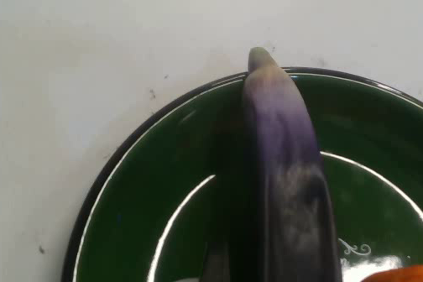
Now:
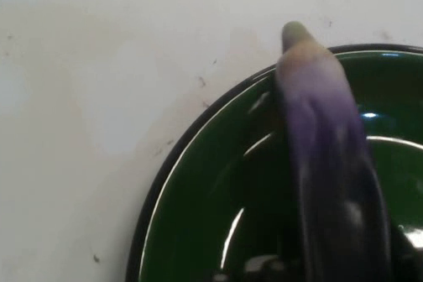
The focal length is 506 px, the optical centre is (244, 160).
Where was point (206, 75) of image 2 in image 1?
[157, 89]
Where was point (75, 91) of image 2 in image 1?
[34, 97]
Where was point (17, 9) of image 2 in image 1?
out of view
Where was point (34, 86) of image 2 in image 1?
out of view
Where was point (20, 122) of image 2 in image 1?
out of view
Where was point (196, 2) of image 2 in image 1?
[152, 22]
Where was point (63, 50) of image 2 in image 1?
[25, 60]
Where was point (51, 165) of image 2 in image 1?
[6, 163]
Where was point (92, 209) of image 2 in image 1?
[41, 204]
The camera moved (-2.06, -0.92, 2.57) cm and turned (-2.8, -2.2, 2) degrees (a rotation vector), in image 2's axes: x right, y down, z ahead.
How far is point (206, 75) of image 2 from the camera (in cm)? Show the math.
In image 1: (157, 89)
Lens distortion: small
Without the rotation = (157, 89) rotated by (2.8, 2.2, -2) degrees = (173, 67)
Parallax in x = 173 − 206 = -33 px
Pixels from centre = 173 − 244 = -71 px
Depth = (focal length × move right − pixels from centre × move ahead) / parallax = (506 × (-2.06) − (-71) × 2.57) / (-33) = (-1042.36 − (-182.47)) / (-33) = -859.89 / (-33) = 26.1 cm
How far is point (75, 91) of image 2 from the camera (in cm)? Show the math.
In image 1: (34, 97)
Lens distortion: small
Without the rotation = (34, 97) rotated by (2.8, 2.2, -2) degrees = (53, 80)
Parallax in x = 53 − 75 = -22 px
Pixels from centre = 53 − 244 = -191 px
Depth = (focal length × move right − pixels from centre × move ahead) / parallax = (506 × (-2.06) − (-191) × 2.57) / (-22) = (-1042.36 − (-490.87)) / (-22) = -551.49 / (-22) = 25.1 cm
